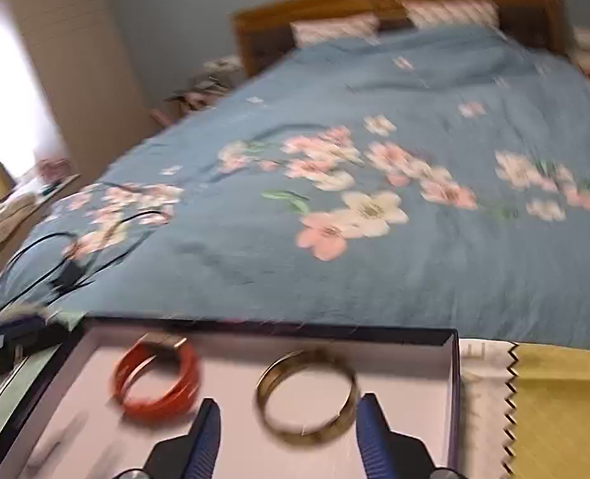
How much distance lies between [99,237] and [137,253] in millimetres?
293

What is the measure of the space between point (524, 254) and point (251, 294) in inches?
12.54

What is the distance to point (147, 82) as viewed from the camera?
2615 millimetres

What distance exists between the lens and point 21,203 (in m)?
1.894

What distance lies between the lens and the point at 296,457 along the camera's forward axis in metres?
0.184

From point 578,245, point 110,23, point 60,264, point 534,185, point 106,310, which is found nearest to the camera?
point 578,245

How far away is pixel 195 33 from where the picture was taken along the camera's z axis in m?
2.263

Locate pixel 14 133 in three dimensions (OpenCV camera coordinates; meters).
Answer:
(-1.862, -0.821, 2.062)

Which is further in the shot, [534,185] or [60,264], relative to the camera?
[60,264]

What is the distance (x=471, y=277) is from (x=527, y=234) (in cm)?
12.6

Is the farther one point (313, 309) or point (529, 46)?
point (529, 46)

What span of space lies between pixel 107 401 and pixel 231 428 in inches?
4.37

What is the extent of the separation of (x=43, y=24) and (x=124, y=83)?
0.808 m

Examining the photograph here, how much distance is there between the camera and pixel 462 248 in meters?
0.409

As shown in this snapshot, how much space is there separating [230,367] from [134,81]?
2.905 meters

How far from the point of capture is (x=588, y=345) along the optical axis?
0.274 m

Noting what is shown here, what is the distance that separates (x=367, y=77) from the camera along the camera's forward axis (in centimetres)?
120.6

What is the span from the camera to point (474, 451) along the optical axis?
0.529 ft

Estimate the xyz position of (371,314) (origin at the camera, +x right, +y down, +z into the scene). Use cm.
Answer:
(7.8, 7.5, 38.3)

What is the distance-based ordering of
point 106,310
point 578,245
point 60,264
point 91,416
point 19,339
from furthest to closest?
point 60,264
point 106,310
point 578,245
point 91,416
point 19,339

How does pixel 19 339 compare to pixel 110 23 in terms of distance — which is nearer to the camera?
pixel 19 339

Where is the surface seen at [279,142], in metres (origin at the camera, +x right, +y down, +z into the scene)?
(-0.028, -0.190, 0.742)

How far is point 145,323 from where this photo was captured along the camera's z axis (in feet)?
0.911
